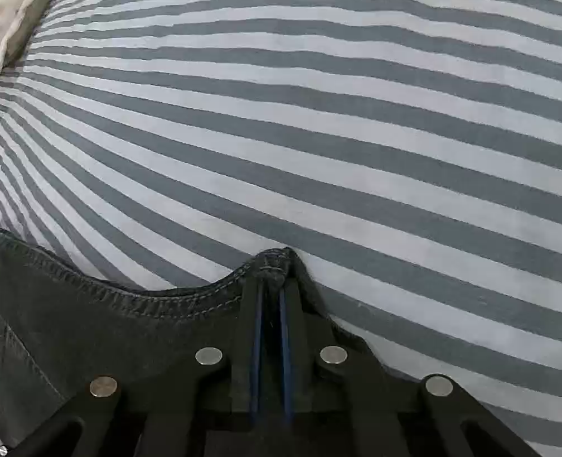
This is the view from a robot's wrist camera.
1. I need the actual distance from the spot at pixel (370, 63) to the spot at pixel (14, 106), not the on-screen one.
41.5 cm
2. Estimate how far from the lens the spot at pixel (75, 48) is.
24.4 cm
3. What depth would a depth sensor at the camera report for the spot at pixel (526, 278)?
8.3 cm
